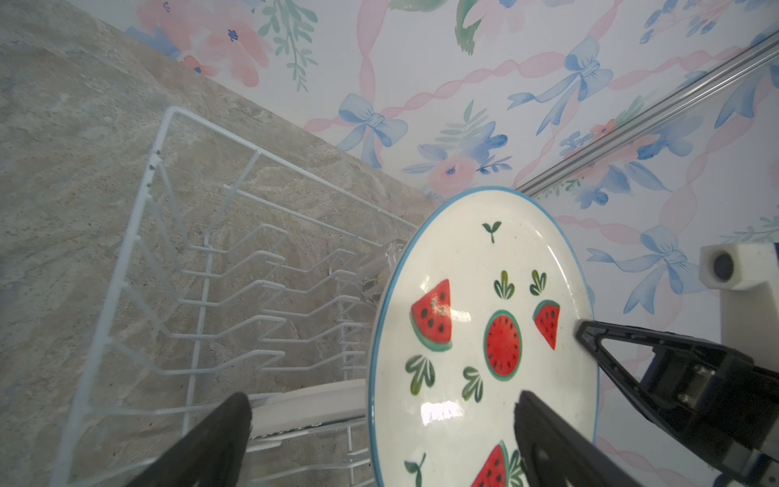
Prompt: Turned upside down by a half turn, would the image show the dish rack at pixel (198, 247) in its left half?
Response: No

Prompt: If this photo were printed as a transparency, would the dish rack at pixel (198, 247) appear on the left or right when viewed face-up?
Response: Left

